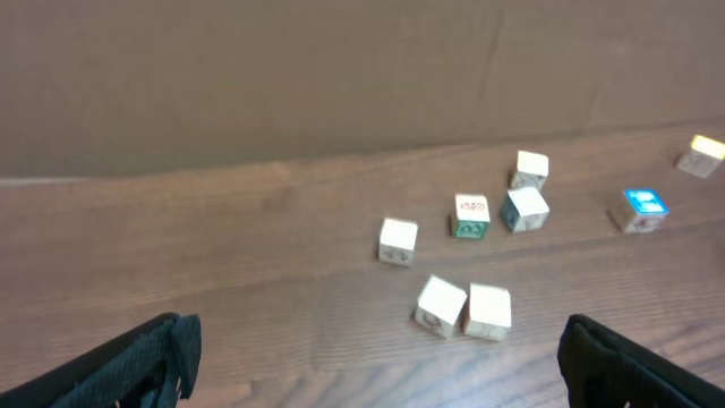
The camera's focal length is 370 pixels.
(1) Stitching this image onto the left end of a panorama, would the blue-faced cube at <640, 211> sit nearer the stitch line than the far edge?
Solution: Yes
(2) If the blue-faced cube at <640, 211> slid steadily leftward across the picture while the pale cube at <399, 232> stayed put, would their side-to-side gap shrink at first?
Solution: Yes
